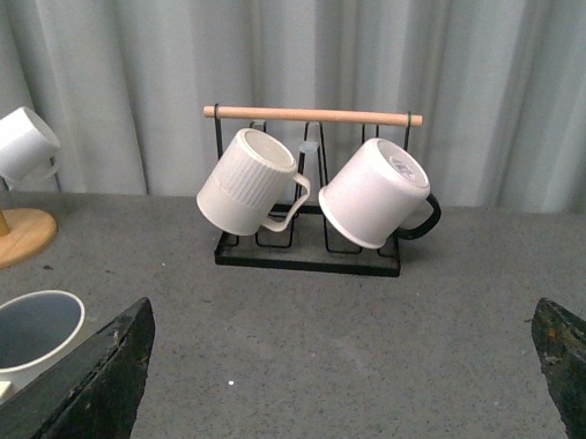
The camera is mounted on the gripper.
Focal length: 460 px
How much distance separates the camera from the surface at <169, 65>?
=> 61.2 cm.
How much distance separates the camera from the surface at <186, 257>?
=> 58.5 cm.
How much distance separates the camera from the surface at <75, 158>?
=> 69.1 cm.
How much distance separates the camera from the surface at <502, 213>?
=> 68.0 cm.
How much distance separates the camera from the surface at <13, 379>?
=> 32.4 cm.
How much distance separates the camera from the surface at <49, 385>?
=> 7.2 cm.
